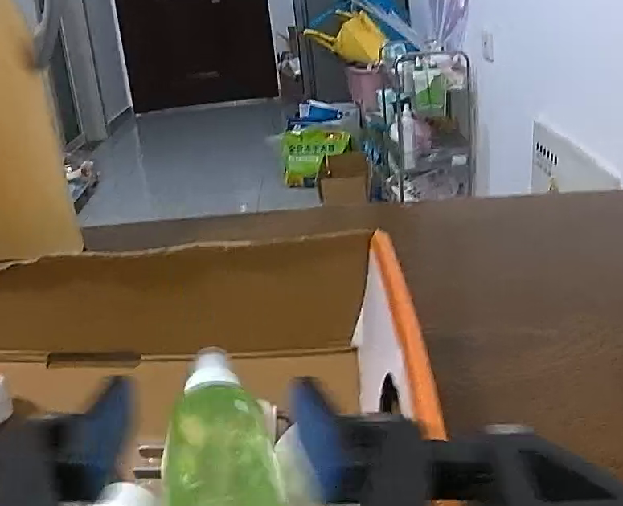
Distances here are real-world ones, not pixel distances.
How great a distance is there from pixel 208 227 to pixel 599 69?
0.89m

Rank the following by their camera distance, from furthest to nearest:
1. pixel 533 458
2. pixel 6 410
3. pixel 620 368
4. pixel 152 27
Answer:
1. pixel 152 27
2. pixel 620 368
3. pixel 6 410
4. pixel 533 458

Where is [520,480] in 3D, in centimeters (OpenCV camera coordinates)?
(3.0, 3.1, 7.6)

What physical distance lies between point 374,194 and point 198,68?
2679mm

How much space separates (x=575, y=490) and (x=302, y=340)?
9.57 inches

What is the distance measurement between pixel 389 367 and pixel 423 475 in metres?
0.15

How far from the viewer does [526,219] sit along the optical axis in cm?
46.0

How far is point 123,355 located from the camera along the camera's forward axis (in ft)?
1.04

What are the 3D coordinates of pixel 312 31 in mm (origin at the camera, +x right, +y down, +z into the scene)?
(25, -1000, 2593)

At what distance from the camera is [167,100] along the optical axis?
14.594 ft

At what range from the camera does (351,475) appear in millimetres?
88

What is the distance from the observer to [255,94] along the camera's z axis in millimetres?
4451

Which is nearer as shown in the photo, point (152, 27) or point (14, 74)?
point (14, 74)

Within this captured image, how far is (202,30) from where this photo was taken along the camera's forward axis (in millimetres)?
4220

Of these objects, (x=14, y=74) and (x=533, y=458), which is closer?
(x=533, y=458)

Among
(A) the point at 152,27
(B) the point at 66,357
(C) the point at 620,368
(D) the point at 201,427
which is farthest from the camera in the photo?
(A) the point at 152,27

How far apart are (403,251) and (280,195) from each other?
2369 millimetres

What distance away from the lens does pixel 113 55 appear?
410.4cm

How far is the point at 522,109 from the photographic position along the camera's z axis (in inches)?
56.81

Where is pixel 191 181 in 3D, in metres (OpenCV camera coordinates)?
(-0.616, -0.369, 3.042)

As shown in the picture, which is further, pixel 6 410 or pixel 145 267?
pixel 145 267

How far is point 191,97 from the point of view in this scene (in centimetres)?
444.3

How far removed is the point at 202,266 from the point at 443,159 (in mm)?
1788
